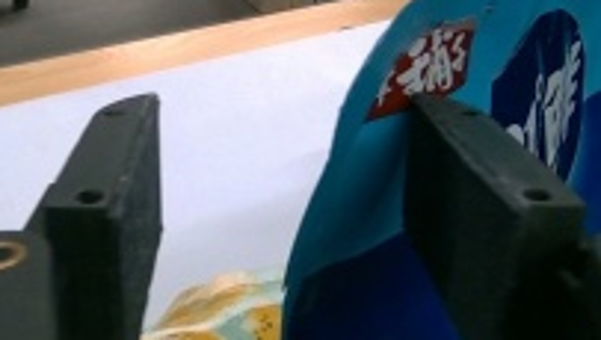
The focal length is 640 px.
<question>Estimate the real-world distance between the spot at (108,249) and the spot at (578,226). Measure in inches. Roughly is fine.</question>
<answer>2 inches.</answer>
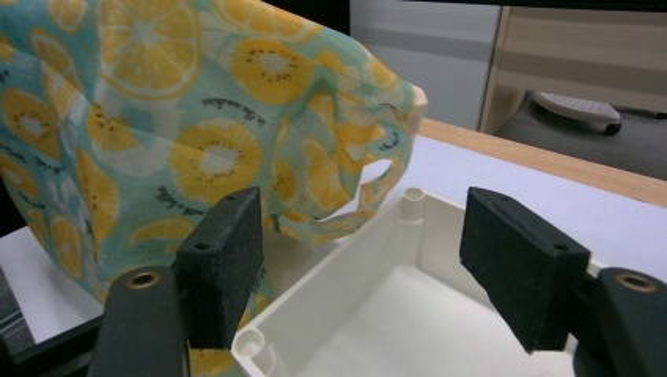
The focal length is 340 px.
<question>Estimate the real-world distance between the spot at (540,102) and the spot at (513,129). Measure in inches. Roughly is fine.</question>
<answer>9 inches.</answer>
